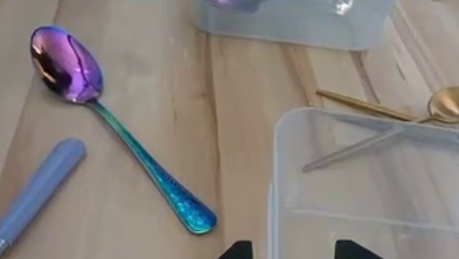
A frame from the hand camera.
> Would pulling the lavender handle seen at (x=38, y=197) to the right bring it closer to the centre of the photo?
Yes.
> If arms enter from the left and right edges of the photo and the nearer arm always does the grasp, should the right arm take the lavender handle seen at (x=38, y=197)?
No.
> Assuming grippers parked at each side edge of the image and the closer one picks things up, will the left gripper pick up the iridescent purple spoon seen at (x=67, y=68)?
Yes.
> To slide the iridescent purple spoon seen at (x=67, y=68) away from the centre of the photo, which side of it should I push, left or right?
Right.
